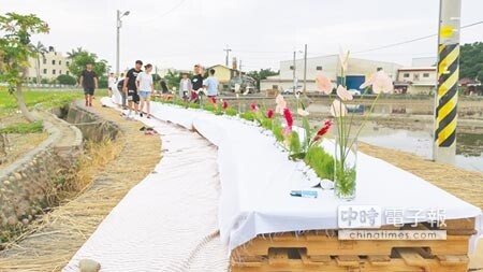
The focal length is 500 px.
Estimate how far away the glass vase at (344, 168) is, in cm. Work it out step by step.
Edge pixels: (346, 136), (345, 200)
Actual size ≈ 29.8 cm
Size in pixels = √((346 − 345)² + (200 − 136)²) = 64 px
Depth = focal length × actual size ÷ size in pixels = 500 × 29.8 ÷ 64 = 232.8 cm
